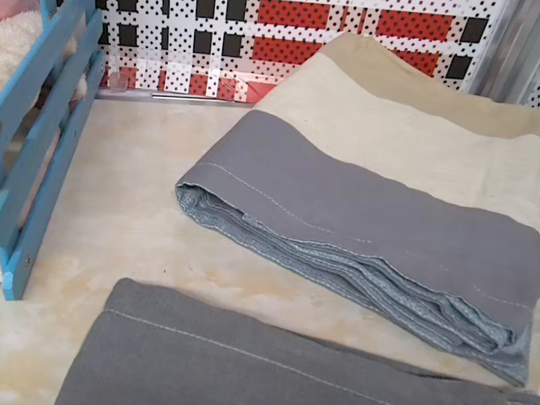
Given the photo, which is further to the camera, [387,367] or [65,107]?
[65,107]

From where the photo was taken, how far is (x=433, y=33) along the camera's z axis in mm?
475

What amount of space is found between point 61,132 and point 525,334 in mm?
306

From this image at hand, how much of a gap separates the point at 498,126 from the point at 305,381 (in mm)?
277

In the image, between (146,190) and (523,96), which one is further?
(523,96)

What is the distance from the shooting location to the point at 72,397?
194 millimetres

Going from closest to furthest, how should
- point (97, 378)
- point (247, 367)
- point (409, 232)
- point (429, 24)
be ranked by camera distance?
point (97, 378) < point (247, 367) < point (409, 232) < point (429, 24)

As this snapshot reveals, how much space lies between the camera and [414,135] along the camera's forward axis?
0.389m

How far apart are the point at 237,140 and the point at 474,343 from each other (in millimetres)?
175

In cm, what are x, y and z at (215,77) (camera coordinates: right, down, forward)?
(-6.0, -12.0, 47.0)

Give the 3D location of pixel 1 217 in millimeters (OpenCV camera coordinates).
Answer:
(-137, 7, 205)

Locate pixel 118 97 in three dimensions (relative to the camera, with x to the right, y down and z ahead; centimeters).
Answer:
(-15.5, -10.0, 43.9)

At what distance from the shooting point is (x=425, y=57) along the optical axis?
48.7 centimetres

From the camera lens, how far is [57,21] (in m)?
0.271

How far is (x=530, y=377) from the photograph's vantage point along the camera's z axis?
273 mm

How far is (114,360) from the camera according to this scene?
0.704ft

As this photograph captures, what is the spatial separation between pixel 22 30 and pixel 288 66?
0.272 m

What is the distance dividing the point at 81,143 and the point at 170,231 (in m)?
0.132

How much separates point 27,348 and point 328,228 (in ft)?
0.606

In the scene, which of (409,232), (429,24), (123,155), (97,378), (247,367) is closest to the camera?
(97,378)

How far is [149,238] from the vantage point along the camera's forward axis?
0.291 m

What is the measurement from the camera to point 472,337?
0.866 ft

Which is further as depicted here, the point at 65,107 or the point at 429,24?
the point at 429,24
